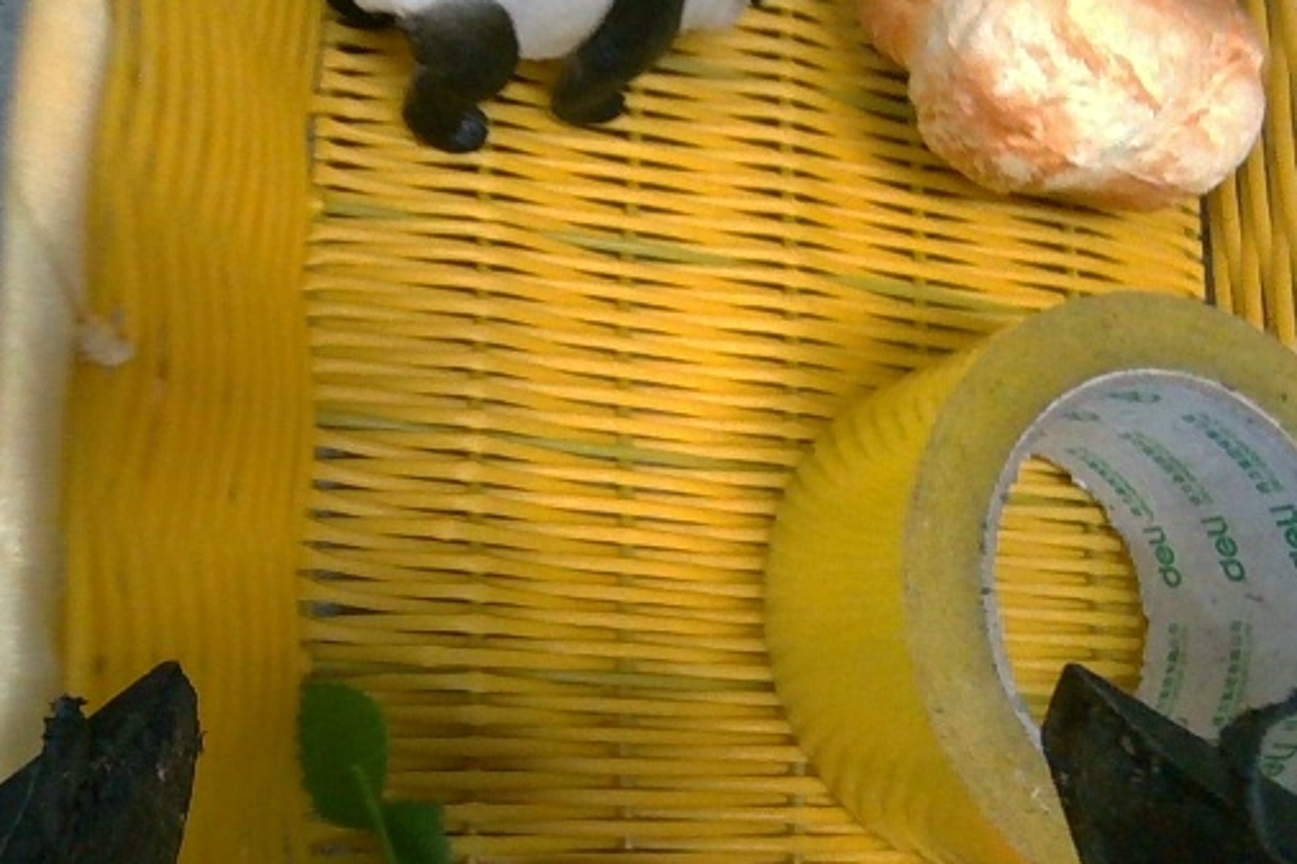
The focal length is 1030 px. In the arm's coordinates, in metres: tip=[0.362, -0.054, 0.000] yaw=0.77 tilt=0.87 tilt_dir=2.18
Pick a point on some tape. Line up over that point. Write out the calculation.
Tape: pixel (1193, 424)
Where the gripper would land: (466, 772)
Offset right in the image ~ 0.131 m
Offset up in the image ~ 0.065 m
Image right, in the arm's axes = (cos(yaw), sin(yaw)) = (cos(0.77), sin(0.77)) = (0.718, 0.696)
Image up, in the arm's axes = (-sin(yaw), cos(yaw)) = (-0.696, 0.718)
Move = offset right * image right + offset up * image up = 0.131 * (0.718, 0.696) + 0.065 * (-0.696, 0.718) = (0.049, 0.138) m
Target = tip + move = (0.362, -0.054) + (0.049, 0.138) = (0.411, 0.084) m
Distance to move = sqrt(0.049**2 + 0.138**2) = 0.146 m
Lined up to begin with (within 0.02 m)? 0.146 >= 0.02, so no
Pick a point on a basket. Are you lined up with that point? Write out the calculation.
Basket: pixel (367, 408)
Where the gripper would land: (466, 772)
Offset right in the image ~ -0.023 m
Offset up in the image ~ 0.065 m
Image right, in the arm's axes = (cos(yaw), sin(yaw)) = (cos(0.77), sin(0.77)) = (0.718, 0.696)
Image up, in the arm's axes = (-sin(yaw), cos(yaw)) = (-0.696, 0.718)
Move = offset right * image right + offset up * image up = -0.023 * (0.718, 0.696) + 0.065 * (-0.696, 0.718) = (-0.062, 0.031) m
Target = tip + move = (0.362, -0.054) + (-0.062, 0.031) = (0.300, -0.023) m
Distance to move = sqrt((-0.062)**2 + 0.031**2) = 0.069 m
Lined up (within 0.02 m)? 0.069 >= 0.02, so no
